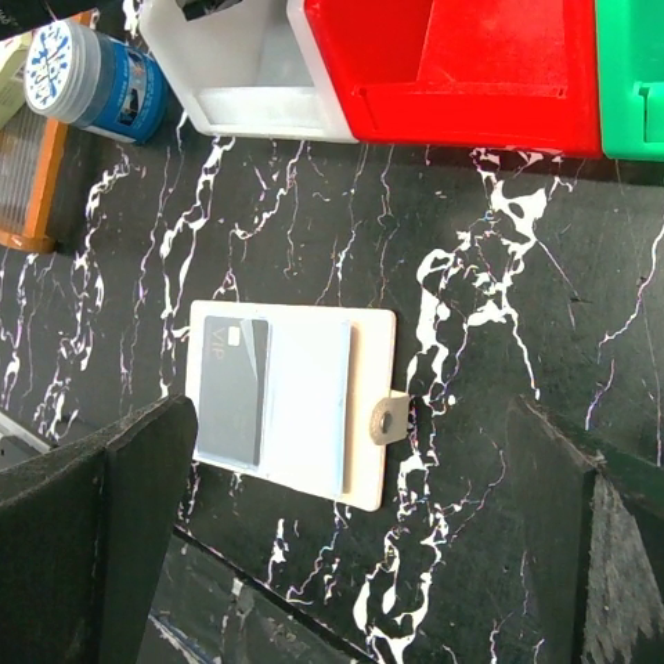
Q1. Which side of the photo is the blue-lidded jar at (87, 83) on, left or right? Format: JSON
A1. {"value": "left"}

Q2. If x increases rightward in the image, is the image x of the dark card at (235, 392) minus the image x of the blue-lidded jar at (87, 83) negative or positive? Format: JSON
A2. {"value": "positive"}

Q3. Would pushing the dark card at (235, 392) toward the gripper mean moving it leftward in the camera's view? Format: JSON
A3. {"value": "no"}

Q4. If this photo were turned upside down, which would then appear lower in it: the blue-lidded jar at (87, 83) or the dark card at (235, 392)? Format: JSON
A4. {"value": "the blue-lidded jar"}

